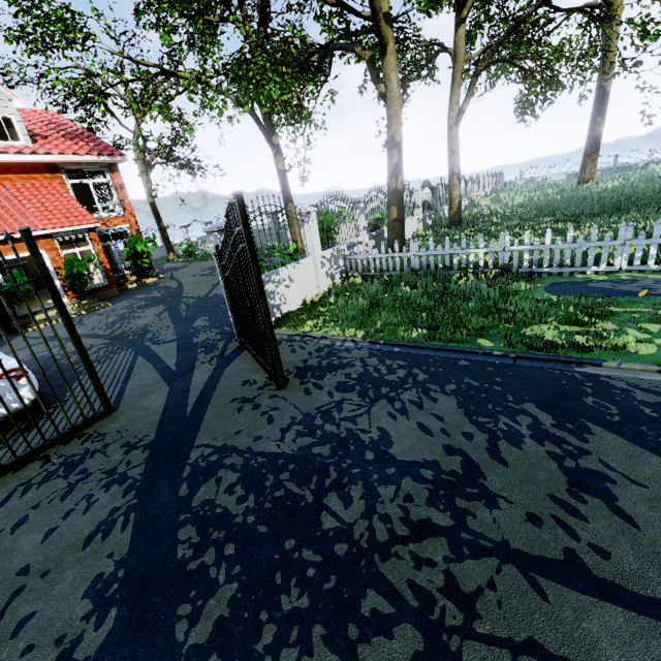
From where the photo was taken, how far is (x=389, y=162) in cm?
1168

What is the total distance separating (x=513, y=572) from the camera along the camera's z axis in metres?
2.40

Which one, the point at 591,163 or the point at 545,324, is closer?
the point at 545,324

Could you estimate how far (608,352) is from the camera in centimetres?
489

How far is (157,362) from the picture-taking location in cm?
723

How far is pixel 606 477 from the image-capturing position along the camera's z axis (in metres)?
3.00

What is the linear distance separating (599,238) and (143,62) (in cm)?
1822

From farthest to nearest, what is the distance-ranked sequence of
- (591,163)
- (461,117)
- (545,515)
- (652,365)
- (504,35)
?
1. (591,163)
2. (461,117)
3. (504,35)
4. (652,365)
5. (545,515)

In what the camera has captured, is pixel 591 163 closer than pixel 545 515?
No

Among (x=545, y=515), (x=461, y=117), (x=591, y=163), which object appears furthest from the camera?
(x=591, y=163)

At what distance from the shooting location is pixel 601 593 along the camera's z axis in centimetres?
221

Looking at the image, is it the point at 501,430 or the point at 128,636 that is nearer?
the point at 128,636

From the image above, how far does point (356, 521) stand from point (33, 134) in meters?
21.5

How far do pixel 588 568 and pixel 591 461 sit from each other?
116cm

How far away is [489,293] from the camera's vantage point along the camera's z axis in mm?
8078

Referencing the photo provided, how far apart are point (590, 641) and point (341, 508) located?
1.86 metres

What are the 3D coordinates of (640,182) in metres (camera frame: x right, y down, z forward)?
(20.37, -9.73, 21.69)

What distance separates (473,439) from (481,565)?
141 centimetres

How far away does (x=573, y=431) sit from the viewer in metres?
3.58

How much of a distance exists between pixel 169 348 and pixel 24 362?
424cm

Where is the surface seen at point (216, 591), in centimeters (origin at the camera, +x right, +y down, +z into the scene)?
(-90, 205, 260)

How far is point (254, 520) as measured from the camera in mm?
3146

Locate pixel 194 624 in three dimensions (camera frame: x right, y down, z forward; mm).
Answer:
(-992, 2146, 2414)
